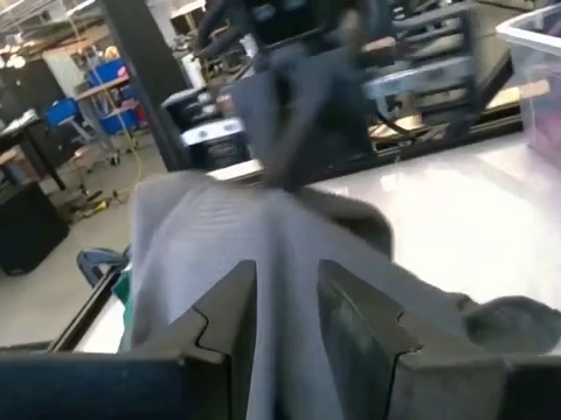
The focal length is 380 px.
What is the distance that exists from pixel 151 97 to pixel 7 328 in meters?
2.132

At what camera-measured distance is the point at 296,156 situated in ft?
0.597

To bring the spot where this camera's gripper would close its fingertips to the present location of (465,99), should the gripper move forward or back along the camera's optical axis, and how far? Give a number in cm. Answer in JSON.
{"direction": "forward", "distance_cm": 8.9}

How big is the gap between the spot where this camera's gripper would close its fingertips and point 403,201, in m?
0.431

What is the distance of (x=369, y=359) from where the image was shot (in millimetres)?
71

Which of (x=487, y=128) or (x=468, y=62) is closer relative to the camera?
(x=468, y=62)

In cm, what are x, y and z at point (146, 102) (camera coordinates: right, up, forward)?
(-119.4, 96.3, 330.4)

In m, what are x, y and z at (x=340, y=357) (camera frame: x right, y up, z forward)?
(0.013, -0.033, 0.085)

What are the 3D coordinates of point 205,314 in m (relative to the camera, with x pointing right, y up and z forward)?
(-0.014, -0.019, 0.069)

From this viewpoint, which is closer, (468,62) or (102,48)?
(468,62)

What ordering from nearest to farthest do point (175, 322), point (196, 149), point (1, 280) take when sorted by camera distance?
point (175, 322) < point (196, 149) < point (1, 280)

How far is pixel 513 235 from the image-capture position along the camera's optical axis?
1.281 ft

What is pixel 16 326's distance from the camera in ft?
8.026

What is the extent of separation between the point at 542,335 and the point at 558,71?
0.267m

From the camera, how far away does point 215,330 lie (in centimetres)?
6.3

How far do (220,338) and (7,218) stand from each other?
3923 millimetres

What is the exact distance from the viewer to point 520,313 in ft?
0.990

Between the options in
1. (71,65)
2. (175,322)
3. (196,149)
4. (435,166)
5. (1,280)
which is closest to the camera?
(175,322)

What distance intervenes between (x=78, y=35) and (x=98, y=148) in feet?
4.861

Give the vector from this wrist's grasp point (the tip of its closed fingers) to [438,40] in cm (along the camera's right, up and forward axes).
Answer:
(7.4, 10.3, 8.0)

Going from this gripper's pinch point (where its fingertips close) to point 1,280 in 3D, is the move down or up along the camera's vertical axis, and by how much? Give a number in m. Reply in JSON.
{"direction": "down", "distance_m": 0.612}

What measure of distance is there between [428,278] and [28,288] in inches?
132.65

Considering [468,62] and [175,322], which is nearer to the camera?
[175,322]

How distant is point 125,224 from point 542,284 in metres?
3.447

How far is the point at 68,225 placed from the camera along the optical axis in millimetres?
3797

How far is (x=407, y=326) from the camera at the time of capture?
0.221ft

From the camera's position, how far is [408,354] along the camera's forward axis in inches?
2.33
